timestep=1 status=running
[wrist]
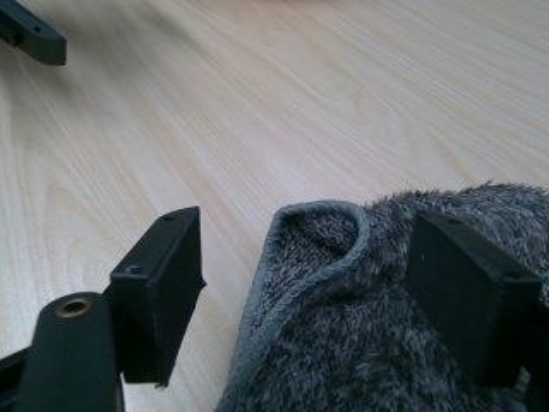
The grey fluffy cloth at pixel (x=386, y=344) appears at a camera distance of 115 mm.
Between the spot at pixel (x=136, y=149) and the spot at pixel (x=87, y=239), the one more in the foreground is the spot at pixel (x=87, y=239).
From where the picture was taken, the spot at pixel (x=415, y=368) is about 104 mm away.
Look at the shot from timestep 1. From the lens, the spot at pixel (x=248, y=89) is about 233 mm away.
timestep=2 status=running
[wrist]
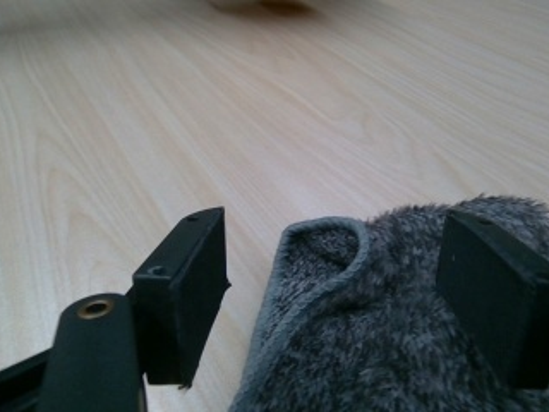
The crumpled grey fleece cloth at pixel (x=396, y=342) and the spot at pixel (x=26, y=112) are 273 mm apart.
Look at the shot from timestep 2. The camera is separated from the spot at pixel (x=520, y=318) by 65 mm.
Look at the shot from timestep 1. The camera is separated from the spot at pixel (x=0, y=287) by 146 mm.
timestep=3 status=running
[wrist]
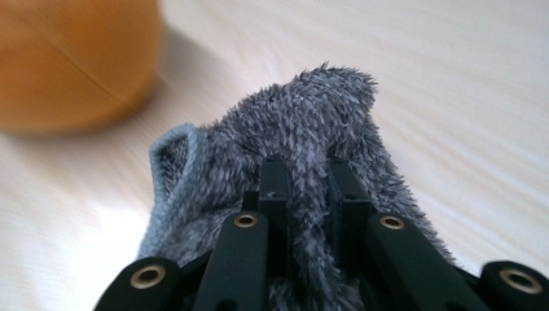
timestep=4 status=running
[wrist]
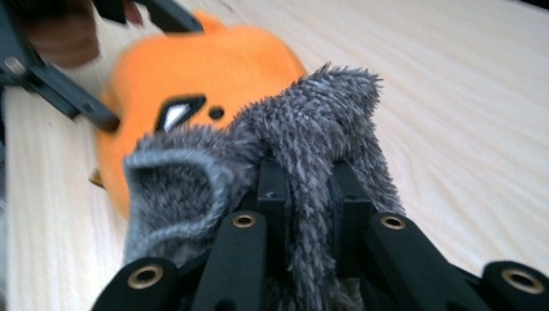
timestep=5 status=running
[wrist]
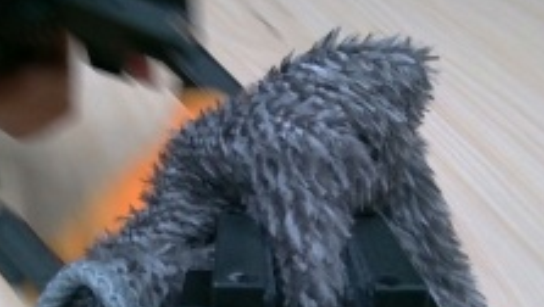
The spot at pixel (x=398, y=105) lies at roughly 97 mm from the camera.
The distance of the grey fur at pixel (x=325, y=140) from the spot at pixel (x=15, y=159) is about 260 mm.
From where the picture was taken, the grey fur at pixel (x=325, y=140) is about 88 mm away.
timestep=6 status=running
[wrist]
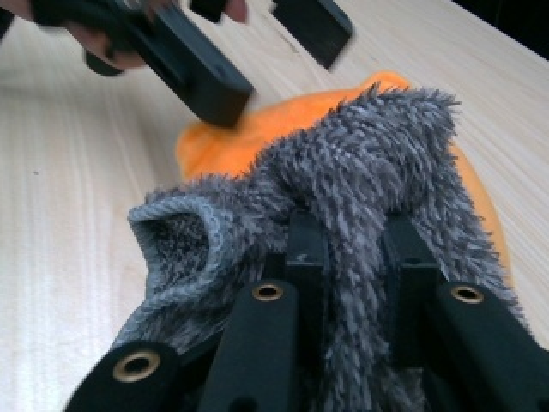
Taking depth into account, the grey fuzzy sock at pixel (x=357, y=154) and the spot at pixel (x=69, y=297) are 161 mm apart.
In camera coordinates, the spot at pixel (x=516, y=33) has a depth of 1271 mm.
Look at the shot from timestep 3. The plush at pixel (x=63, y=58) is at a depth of 128 mm.
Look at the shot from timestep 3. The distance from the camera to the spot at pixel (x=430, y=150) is 149 mm.
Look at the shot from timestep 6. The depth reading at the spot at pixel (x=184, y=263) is 96 mm.
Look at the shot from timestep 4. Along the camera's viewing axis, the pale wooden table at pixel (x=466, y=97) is 250 mm out.
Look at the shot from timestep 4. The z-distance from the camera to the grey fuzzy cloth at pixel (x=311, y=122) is 85 mm.
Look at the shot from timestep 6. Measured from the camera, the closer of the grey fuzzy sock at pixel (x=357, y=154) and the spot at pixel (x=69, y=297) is the grey fuzzy sock at pixel (x=357, y=154).
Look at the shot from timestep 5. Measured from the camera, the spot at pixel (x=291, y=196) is 84 mm away.
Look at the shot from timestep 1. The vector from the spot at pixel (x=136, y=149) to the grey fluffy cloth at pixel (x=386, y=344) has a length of 153 mm.
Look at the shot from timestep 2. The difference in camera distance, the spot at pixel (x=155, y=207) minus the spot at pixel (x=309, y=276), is 48 mm.
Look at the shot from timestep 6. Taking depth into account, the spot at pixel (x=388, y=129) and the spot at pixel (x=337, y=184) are 20 mm apart.
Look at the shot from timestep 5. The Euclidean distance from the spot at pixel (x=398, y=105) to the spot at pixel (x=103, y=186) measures 222 mm.
